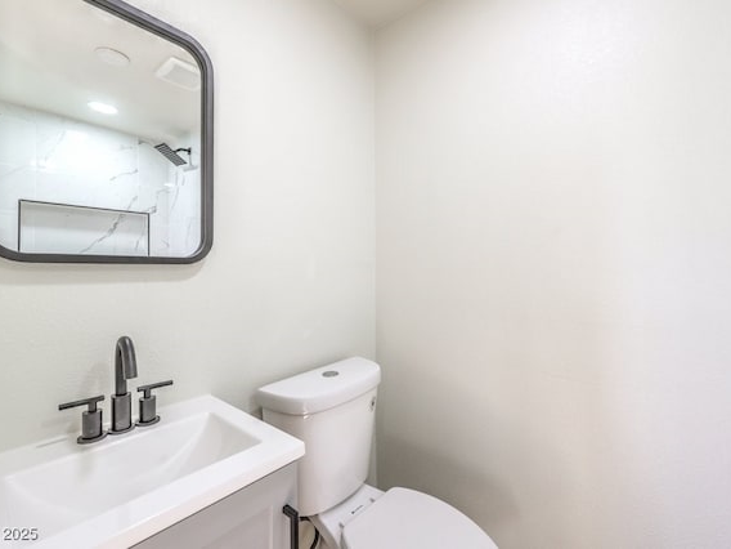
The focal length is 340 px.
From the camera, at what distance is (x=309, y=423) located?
1.02 metres

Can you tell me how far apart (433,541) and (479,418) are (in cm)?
46

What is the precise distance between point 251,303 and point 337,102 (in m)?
0.91

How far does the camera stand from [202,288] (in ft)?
3.39

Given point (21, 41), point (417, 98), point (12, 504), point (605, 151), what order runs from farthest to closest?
point (417, 98) > point (605, 151) > point (21, 41) > point (12, 504)

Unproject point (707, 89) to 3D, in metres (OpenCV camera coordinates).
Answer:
(0.91, -0.49, 0.87)

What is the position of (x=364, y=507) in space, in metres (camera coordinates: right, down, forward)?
(0.00, 0.79, 1.15)

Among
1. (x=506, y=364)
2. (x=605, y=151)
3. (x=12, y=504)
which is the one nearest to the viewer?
(x=12, y=504)

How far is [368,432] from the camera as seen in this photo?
3.91 feet

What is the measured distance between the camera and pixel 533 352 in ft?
3.79

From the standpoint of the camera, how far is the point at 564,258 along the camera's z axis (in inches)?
42.8

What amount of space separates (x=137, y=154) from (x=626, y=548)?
1.80m

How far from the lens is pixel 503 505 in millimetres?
1222

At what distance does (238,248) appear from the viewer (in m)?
1.11

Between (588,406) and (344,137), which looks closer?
(588,406)

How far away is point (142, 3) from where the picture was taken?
0.92 m

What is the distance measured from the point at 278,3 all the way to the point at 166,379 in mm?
1306

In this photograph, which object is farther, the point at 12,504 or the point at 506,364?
the point at 506,364

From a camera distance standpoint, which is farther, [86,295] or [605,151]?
[605,151]

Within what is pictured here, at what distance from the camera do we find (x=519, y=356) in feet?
3.89

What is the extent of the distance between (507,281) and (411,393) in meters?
0.65

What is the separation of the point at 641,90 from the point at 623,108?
6cm

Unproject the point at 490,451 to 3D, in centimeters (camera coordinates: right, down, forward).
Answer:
(47, 66, 125)
